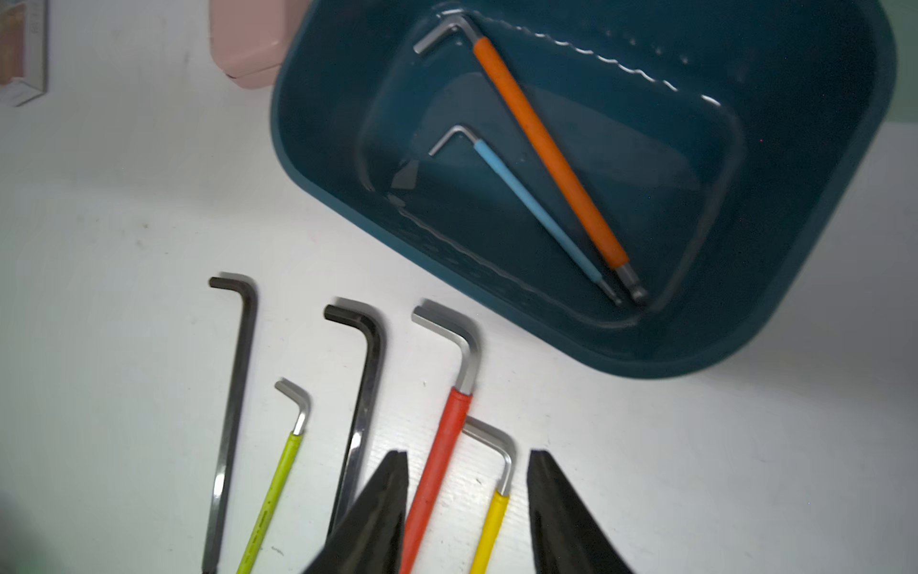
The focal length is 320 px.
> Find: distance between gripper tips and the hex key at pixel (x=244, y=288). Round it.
22 centimetres
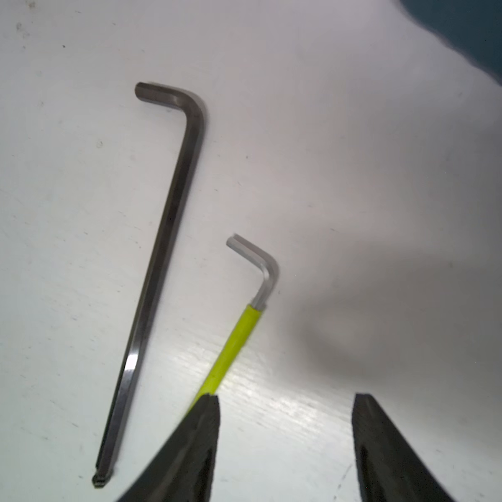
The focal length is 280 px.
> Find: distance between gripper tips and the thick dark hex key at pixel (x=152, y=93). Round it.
16 centimetres
